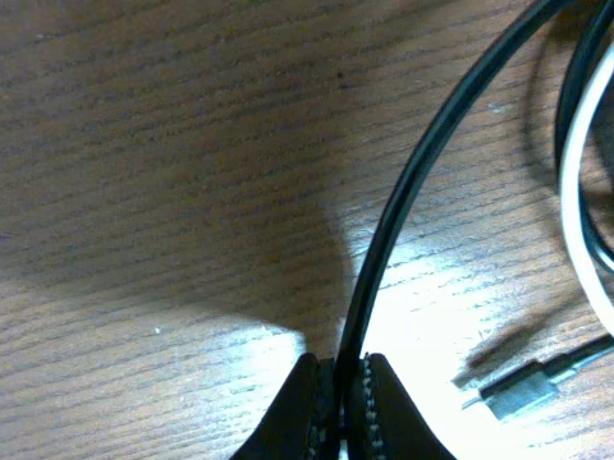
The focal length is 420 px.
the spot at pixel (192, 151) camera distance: 9.5 cm
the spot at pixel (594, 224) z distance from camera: 9.8 cm
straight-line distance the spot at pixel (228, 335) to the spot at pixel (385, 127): 6.5 cm
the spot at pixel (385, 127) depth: 9.4 cm
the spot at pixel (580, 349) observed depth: 11.4 cm
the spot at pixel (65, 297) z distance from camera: 10.5 cm
